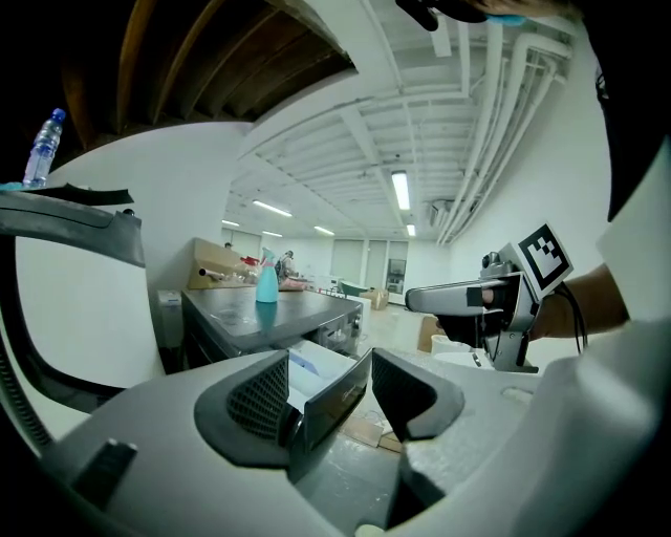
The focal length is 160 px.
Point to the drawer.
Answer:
(314, 368)

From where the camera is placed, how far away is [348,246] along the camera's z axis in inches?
214.80

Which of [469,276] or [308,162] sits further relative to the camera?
[469,276]

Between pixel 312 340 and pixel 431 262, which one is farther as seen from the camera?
pixel 431 262

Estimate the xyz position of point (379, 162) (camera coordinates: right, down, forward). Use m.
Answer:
(0.625, -1.486, 1.922)

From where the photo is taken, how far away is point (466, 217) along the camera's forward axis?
277.2 cm

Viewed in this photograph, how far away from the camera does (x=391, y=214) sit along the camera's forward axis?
4072mm

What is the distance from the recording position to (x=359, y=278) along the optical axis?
528.1 centimetres

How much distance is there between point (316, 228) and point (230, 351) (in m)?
5.152

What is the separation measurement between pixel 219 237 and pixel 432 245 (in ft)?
17.865

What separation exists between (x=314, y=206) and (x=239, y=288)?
3.963m

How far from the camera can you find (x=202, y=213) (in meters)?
1.221

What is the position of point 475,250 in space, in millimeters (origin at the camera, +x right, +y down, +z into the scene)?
(2702, -348, 2427)

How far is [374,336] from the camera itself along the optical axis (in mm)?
2942

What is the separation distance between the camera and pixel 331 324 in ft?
1.453

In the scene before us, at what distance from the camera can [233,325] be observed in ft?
0.987

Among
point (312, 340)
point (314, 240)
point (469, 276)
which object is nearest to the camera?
point (312, 340)

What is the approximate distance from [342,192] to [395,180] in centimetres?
159.7
